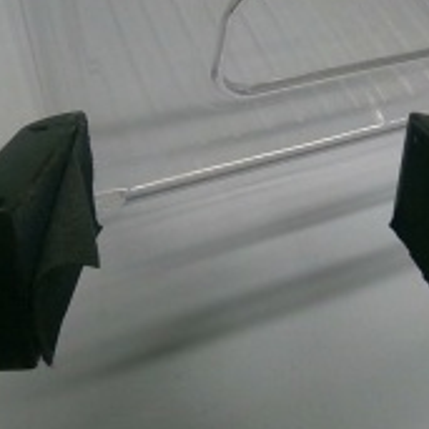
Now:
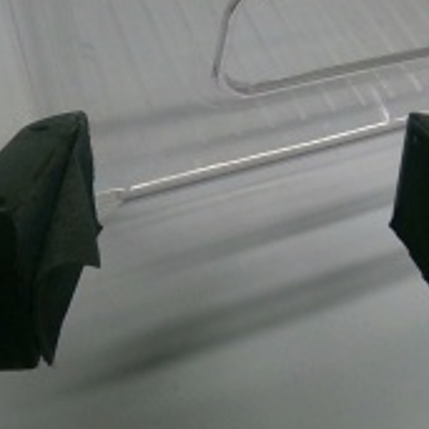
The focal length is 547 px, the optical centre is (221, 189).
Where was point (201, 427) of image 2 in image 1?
[203, 417]
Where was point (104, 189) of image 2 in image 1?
[106, 189]
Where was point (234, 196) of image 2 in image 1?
[233, 196]
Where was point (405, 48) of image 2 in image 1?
[397, 53]
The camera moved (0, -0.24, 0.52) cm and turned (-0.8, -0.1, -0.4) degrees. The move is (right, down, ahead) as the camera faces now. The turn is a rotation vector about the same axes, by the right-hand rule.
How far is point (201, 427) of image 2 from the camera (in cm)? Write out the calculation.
Match in image 1: (203, 417)
Lens distortion: small
Corrected for the turn = (203, 417) rotated by (0.8, 0.1, 0.4) degrees = (202, 408)
Disparity in y = 408 - 427 = -19 px
Pixels from centre = 408 - 189 = 219 px
Depth = (focal length · move down - pixels from centre · move ahead) / disparity = (547 · (-0.24) - 219 · 0.52) / (-19) = (-131.28 - 113.88) / (-19) = -245.16 / (-19) = 12.9 cm
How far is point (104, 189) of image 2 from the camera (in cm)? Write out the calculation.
Match in image 1: (106, 189)
Lens distortion: small
Corrected for the turn = (106, 189) rotated by (0.8, 0.1, 0.4) degrees = (107, 181)
Disparity in y = 181 - 189 = -8 px, too small to triangulate
Depth ≈ 14.2 cm
